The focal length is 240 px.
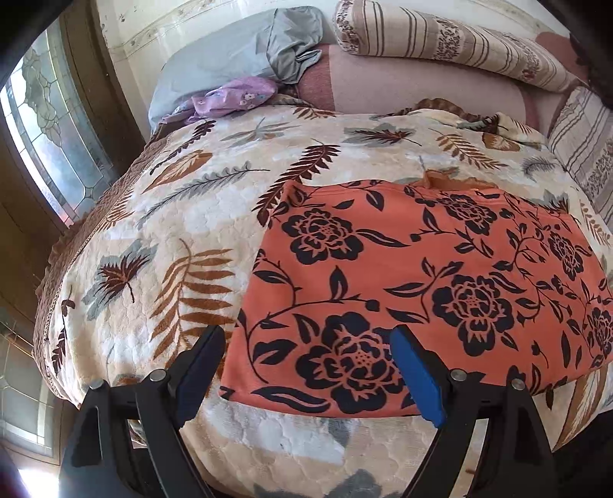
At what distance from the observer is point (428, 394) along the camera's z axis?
0.219 feet

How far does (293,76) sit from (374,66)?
0.231 metres

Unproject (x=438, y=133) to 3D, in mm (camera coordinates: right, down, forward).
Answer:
(299, -293, 409)

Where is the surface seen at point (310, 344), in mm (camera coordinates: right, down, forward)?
(3, 56, 157)

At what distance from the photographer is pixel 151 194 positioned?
39.1 cm

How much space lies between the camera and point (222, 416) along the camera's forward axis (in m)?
0.152

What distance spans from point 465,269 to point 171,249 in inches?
13.06

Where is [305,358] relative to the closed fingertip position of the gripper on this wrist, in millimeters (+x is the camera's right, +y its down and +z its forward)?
(0, 30, 21)

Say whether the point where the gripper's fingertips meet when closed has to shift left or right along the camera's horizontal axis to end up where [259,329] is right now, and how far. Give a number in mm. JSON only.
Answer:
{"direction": "left", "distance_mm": 33}

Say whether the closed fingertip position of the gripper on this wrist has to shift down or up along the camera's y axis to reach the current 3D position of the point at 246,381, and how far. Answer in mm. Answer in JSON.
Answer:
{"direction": "down", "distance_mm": 47}

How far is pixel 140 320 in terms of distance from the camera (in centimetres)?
21.1

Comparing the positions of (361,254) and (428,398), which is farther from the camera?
(361,254)

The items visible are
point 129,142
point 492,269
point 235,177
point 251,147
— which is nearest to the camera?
point 492,269

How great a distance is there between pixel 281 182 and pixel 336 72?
43.7 centimetres

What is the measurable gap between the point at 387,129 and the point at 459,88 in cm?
31.4

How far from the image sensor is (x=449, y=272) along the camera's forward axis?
178 millimetres

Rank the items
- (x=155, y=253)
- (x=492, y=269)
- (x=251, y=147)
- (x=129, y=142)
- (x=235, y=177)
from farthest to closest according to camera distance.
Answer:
1. (x=129, y=142)
2. (x=251, y=147)
3. (x=235, y=177)
4. (x=155, y=253)
5. (x=492, y=269)

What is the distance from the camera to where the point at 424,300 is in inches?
6.42

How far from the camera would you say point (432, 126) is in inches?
16.87

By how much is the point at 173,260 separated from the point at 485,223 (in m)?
0.372

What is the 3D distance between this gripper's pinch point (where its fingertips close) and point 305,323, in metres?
0.036

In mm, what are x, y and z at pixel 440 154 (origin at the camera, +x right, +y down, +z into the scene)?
(250, -203, 352)

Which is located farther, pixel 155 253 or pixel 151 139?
pixel 151 139

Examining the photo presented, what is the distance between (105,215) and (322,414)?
582 millimetres

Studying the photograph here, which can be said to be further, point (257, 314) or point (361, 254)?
point (361, 254)

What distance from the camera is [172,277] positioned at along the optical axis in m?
0.239

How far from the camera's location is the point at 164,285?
0.772ft
